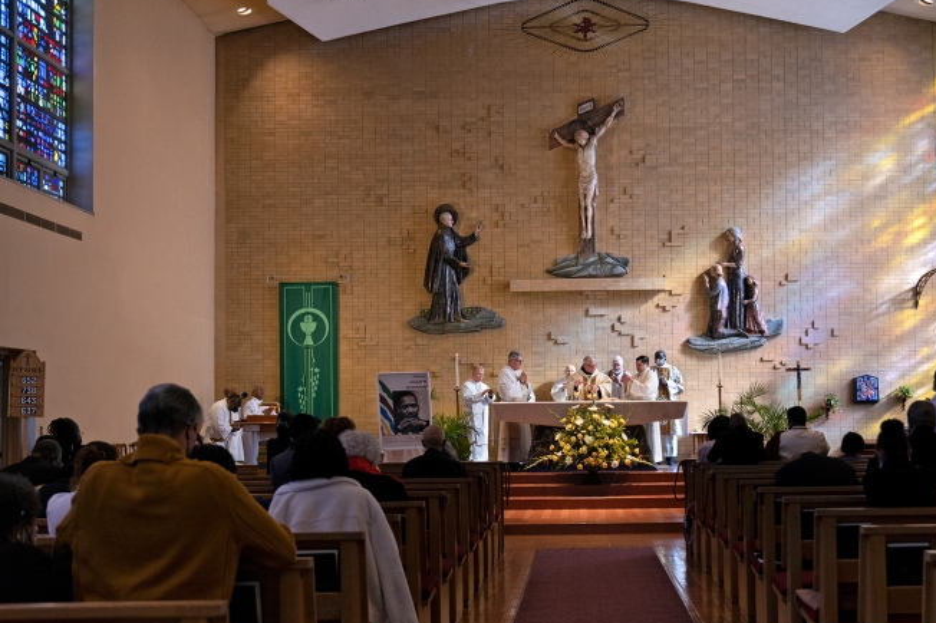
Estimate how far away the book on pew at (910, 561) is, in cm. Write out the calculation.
Edges: (907, 543), (907, 586)
Physical size ~ 13.0 cm
Size in pixels = 586 - 543 = 43 px
Focal length ~ 1120 px
Distance from the camera = focal length * physical size / size in pixels = 1120 * 13.0 / 43 = 338.6 cm
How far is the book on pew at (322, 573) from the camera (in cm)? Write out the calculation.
Edges: (297, 554), (338, 555)
Physical size ~ 12.3 cm
Size in pixels = sqrt((338 - 297)**2 + (555 - 554)**2) = 41 px
Distance from the camera = focal length * physical size / size in pixels = 1120 * 12.3 / 41 = 336.0 cm
